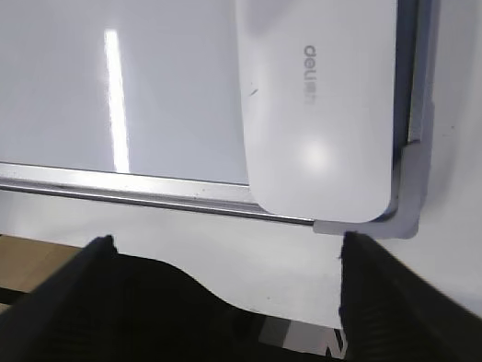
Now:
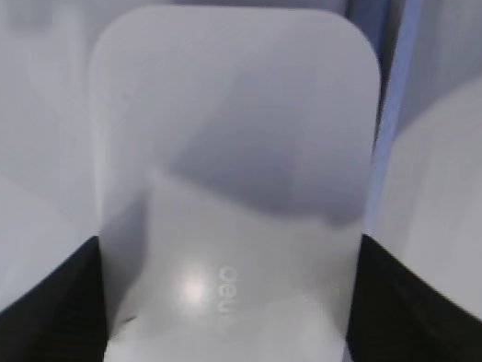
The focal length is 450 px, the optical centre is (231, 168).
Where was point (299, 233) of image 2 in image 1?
[354, 23]
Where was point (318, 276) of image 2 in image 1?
[369, 54]
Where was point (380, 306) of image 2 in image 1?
on the gripper
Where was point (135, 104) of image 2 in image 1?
out of view
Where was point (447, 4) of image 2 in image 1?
out of view
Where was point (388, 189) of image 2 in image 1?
[452, 40]
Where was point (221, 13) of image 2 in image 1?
out of view
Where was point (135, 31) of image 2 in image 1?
out of view
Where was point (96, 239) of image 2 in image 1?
on the gripper
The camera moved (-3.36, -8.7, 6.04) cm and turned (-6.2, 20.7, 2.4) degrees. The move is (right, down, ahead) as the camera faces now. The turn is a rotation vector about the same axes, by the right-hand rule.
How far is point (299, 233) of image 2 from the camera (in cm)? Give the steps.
Same point in image 1: (354, 23)
Lens distortion: small
With the camera's turn undone = (354, 23) rotated by (6.2, -20.7, -2.4) degrees = (183, -30)
Parallax in y = -30 - 233 = -263 px
Pixels from centre = -30 - 168 = -198 px
Depth = (focal length * move down - pixels from centre * move ahead) / parallax = (450 * (-8.7) - (-198) * 6.04) / (-263) = (-3915 - (-1195.92)) / (-263) = -2719.08 / (-263) = 10.3 cm
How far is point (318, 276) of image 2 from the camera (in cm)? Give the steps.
Same point in image 1: (369, 54)
Lens distortion: small
With the camera's turn undone = (369, 54) rotated by (6.2, -20.7, -2.4) degrees = (198, 4)
Parallax in y = 4 - 276 = -272 px
Pixels from centre = 4 - 168 = -164 px
Depth = (focal length * move down - pixels from centre * move ahead) / parallax = (450 * (-8.7) - (-164) * 6.04) / (-272) = (-3915 - (-990.56)) / (-272) = -2924.44 / (-272) = 10.8 cm
